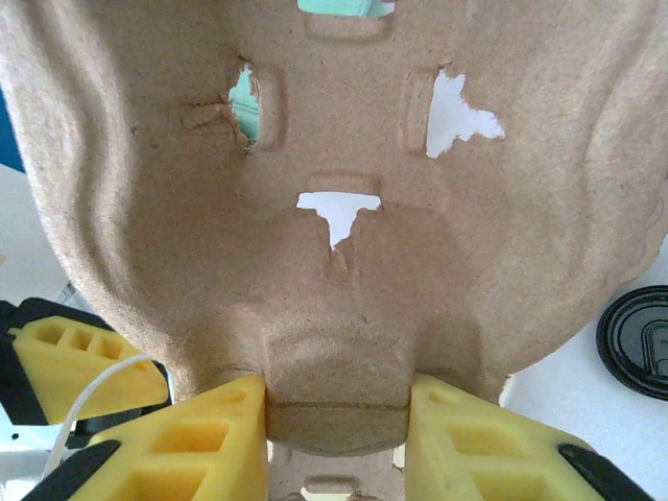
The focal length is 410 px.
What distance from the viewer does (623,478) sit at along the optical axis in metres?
0.056

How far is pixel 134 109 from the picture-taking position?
0.070 m

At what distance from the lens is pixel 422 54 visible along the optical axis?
0.322 feet

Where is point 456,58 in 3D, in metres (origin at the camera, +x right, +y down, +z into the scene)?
(0.029, -0.044, 0.093)

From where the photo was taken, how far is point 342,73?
10.0 centimetres

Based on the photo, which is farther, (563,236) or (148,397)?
(148,397)

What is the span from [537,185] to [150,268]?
0.078 m

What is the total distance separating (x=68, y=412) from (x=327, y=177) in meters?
0.173

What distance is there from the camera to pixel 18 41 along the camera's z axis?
0.059 meters

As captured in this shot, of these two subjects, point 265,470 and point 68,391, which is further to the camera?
point 68,391

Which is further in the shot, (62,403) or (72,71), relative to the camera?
(62,403)

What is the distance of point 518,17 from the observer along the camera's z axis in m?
0.074

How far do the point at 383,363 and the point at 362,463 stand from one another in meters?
0.040

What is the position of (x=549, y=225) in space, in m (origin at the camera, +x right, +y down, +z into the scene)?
(0.042, -0.005, 0.080)

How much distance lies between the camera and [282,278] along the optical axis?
0.310 ft

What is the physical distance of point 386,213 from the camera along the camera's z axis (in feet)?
0.363

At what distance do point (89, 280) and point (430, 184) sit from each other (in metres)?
0.082
